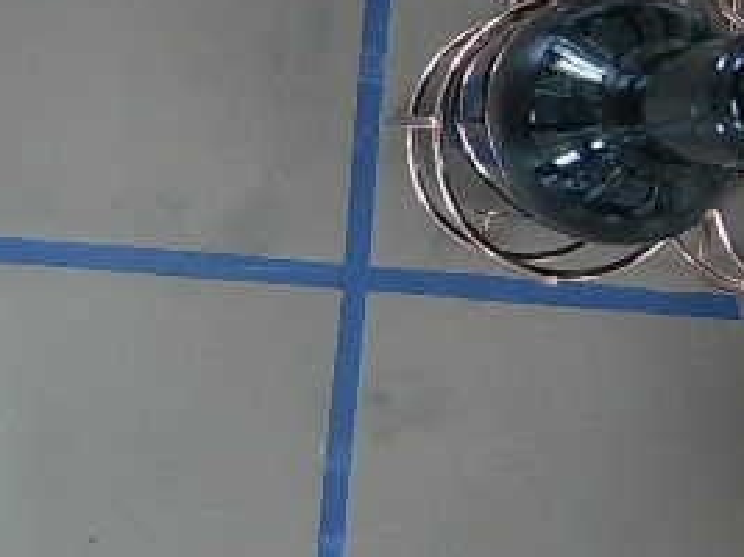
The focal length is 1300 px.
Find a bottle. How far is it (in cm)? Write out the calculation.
Location: (614, 121)
Edges: (618, 240), (684, 1)
Apparent size = √((684 - 618)² + (240 - 1)²) = 248 px
Physical size ≈ 6.6 cm
Distance from the camera = focal length · physical size / apparent size = 1300 · 6.6 / 248 = 34.6 cm
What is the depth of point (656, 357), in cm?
51.3
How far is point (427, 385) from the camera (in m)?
0.508
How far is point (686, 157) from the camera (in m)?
0.296
